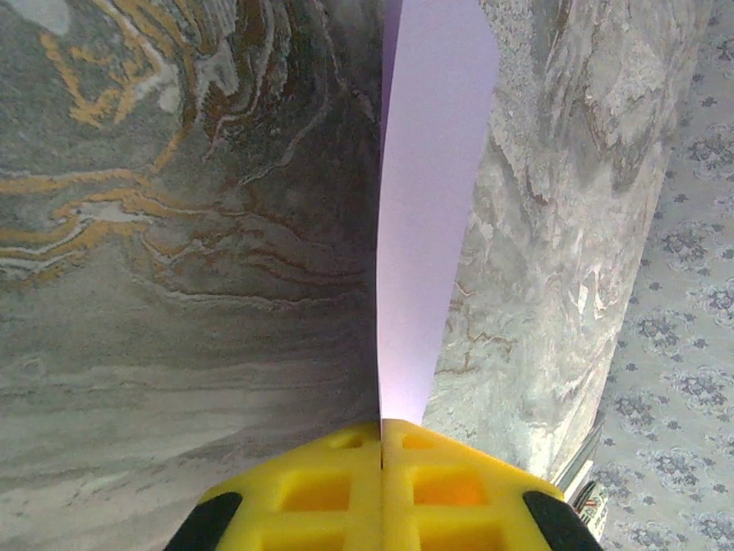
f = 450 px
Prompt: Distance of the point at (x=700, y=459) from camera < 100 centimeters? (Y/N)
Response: Y

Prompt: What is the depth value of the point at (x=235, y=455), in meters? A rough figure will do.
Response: 0.11 meters

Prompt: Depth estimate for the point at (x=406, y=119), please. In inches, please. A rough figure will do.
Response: 5 inches

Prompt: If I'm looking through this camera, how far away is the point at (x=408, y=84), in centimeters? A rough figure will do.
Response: 12 centimeters

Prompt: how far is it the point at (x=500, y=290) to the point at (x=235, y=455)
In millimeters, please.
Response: 145 millimeters

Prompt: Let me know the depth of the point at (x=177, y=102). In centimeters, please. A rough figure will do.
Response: 8 centimeters

